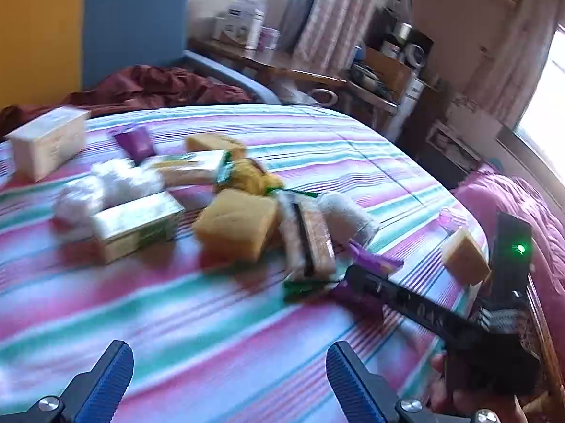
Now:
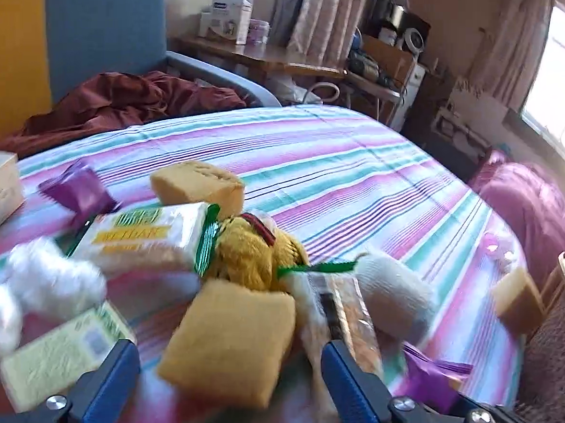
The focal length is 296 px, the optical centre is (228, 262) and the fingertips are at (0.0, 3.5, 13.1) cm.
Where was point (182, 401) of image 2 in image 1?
[203, 256]
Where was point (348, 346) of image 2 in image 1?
[309, 232]
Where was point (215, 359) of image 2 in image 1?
[228, 220]
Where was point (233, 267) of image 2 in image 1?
[239, 182]
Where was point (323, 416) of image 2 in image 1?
[291, 269]
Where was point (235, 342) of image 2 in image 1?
[239, 215]
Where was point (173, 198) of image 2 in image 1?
[201, 148]
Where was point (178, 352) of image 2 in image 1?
[207, 217]
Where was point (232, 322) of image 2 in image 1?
[238, 207]
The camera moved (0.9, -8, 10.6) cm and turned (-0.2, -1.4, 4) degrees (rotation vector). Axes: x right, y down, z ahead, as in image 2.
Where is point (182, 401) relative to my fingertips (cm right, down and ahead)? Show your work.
Match in image 1: (203, 256)
Lens distortion: too large to triangulate
Depth ~ 14.8 cm
Right of the camera ~ -2.5 cm
Down from the camera ~ 7.7 cm
Offset = (right, down, depth) - fingertips = (-2.5, 7.7, 14.8) - (0.0, 3.5, 13.1) = (-2.5, 4.2, 1.7) cm
Between the fingers? no
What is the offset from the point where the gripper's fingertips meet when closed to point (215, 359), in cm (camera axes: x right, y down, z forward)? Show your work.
Match in image 1: (228, 220)
Lens distortion: small
Without the rotation = (228, 220) rotated by (0.2, 1.4, -4) degrees = (232, 219)
Parallax in y = 219 - 359 = -140 px
Pixels from centre = 219 - 262 = -43 px
Depth = (focal length * move down - pixels from centre * move ahead) / parallax = (296 * (-8) - (-43) * 10.6) / (-140) = (-2368 - (-455.8)) / (-140) = -1912.2 / (-140) = 13.7 cm
Right of the camera = (x - centre x) * depth / focal length = (215 - 228) * 13.7 / 296 = -0.6 cm
Down from the camera = (y - centre y) * depth / focal length = (359 - 262) * 13.7 / 296 = 4.5 cm
Offset = (right, down, depth) - fingertips = (-0.6, 4.5, 13.7) - (0.0, 3.5, 13.1) = (-0.6, 1.0, 0.6) cm
Between the fingers? maybe
